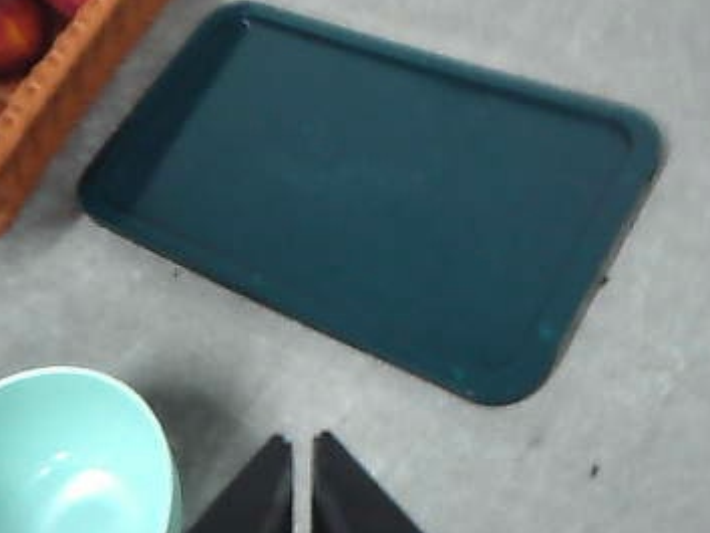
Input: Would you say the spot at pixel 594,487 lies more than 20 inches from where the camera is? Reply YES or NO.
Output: NO
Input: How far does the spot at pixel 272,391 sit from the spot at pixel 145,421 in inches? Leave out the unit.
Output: 2.7
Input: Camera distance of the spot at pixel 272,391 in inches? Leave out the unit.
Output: 16.0
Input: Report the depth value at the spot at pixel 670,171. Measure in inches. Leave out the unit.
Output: 16.8
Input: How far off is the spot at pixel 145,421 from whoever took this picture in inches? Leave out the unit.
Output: 14.0
